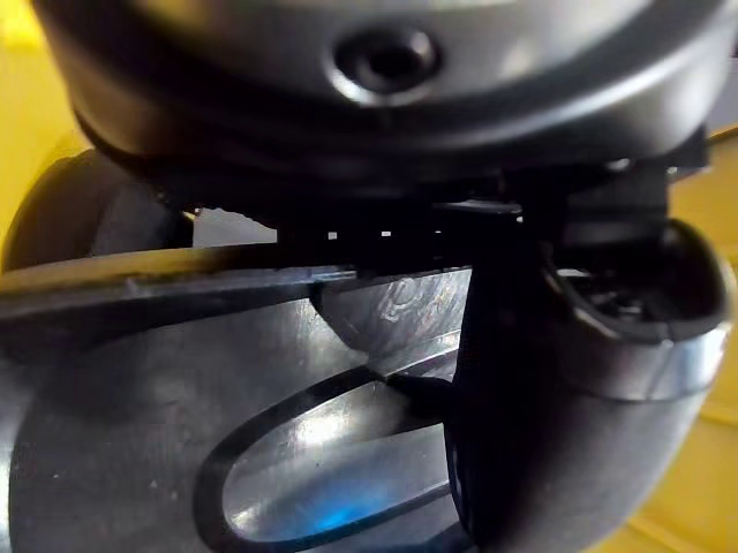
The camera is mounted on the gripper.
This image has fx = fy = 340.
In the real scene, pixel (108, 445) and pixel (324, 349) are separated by 4.8 cm, point to point.
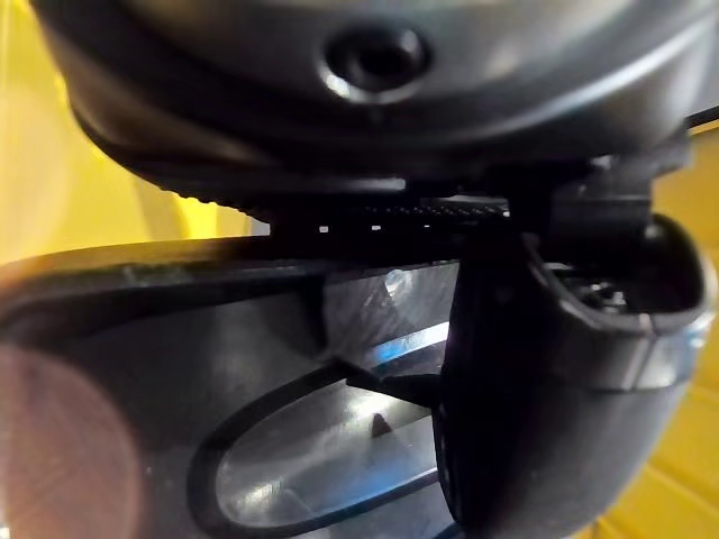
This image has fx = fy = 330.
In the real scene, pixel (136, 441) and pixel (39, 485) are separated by 2.2 cm, point to point.
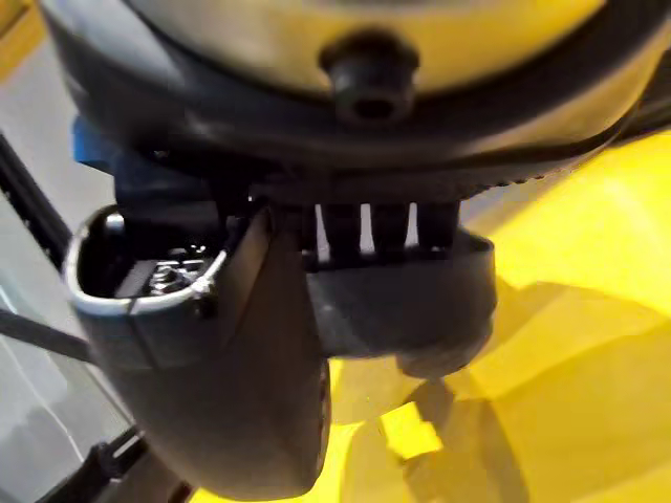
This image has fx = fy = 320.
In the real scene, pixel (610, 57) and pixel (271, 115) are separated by 5.4 cm, point to point.
